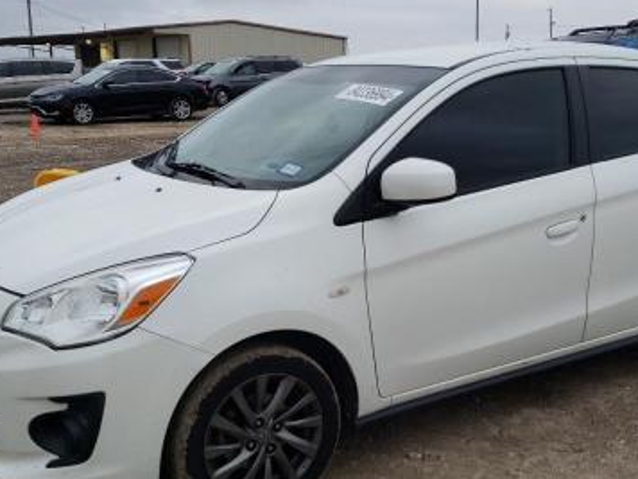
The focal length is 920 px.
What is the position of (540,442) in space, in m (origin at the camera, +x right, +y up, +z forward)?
(0.99, -0.91, 4.01)

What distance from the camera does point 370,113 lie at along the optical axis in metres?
3.79

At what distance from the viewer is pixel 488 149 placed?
3.85 metres

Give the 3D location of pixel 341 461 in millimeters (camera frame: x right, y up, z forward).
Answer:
(95, -952, 3901)

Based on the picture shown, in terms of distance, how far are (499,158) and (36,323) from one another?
76.5 inches

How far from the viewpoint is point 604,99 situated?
4234 millimetres

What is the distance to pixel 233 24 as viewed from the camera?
54.3 m

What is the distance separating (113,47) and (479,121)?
5856 cm

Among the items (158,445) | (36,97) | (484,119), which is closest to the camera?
(158,445)

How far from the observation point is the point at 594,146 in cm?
412

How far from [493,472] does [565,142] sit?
4.89ft

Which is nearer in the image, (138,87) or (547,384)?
(547,384)

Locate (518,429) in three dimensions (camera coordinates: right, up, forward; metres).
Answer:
(0.92, -0.88, 4.14)

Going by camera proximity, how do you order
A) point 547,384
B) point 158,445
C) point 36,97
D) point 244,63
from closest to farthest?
1. point 158,445
2. point 547,384
3. point 36,97
4. point 244,63

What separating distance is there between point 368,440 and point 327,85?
163cm

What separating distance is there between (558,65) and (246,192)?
163 centimetres

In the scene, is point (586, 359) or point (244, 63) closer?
point (586, 359)

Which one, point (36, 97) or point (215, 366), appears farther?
point (36, 97)

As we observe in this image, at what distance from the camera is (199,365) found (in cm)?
315

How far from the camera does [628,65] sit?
4.41m

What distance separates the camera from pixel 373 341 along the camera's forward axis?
351 centimetres

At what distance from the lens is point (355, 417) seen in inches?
141

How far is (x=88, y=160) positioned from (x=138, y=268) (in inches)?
482
